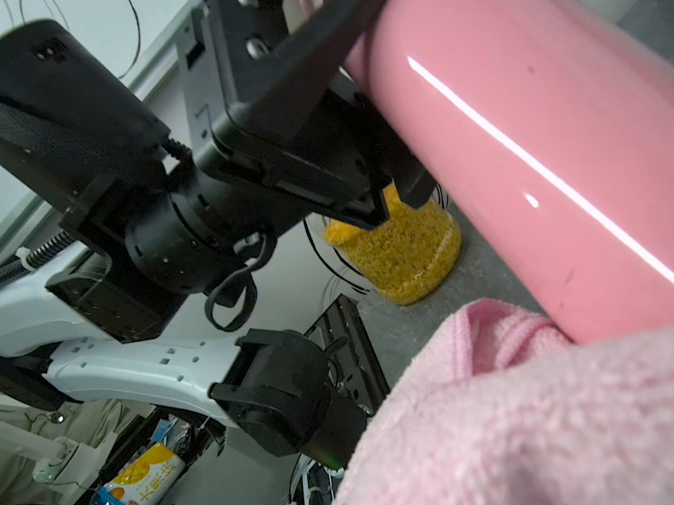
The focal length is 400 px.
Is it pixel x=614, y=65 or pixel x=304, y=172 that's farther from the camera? pixel x=304, y=172
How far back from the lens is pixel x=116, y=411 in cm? 122.7
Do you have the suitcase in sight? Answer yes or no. no
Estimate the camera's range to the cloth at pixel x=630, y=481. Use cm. 4.0
